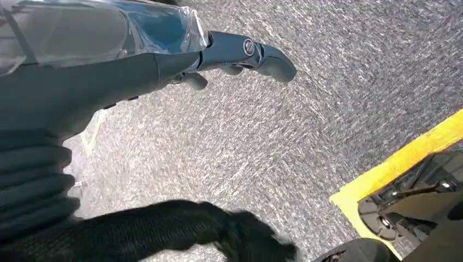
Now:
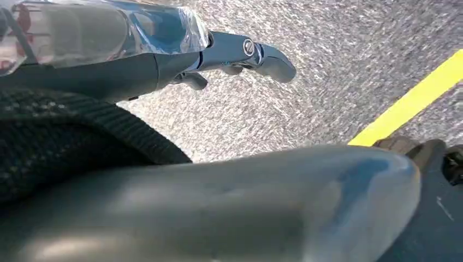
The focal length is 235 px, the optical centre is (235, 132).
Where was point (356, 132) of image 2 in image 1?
[404, 142]
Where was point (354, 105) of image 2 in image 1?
[404, 111]
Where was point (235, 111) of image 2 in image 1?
[268, 110]
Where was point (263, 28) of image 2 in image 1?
[303, 23]
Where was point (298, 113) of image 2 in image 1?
[337, 116]
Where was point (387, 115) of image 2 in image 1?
[445, 125]
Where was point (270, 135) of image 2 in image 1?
[304, 138]
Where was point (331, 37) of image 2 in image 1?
[381, 35]
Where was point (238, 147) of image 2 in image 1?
[269, 148]
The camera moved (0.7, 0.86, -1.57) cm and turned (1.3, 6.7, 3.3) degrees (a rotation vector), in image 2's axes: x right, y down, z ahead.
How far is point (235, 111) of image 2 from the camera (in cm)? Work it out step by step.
In image 1: (268, 110)
Lens distortion: small
With the camera's turn undone = (268, 110) rotated by (-1.3, -6.7, -3.3) degrees = (239, 114)
Parallax in x = 239 - 235 = 4 px, too small to triangulate
Depth by eye ≈ 45.0 cm
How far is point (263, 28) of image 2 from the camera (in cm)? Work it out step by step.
In image 1: (303, 23)
Lens distortion: small
With the camera's turn undone = (303, 23) rotated by (-1.3, -6.7, -3.3) degrees = (268, 29)
Parallax in x = 268 - 263 = 5 px, too small to triangulate
Depth by eye ≈ 42.9 cm
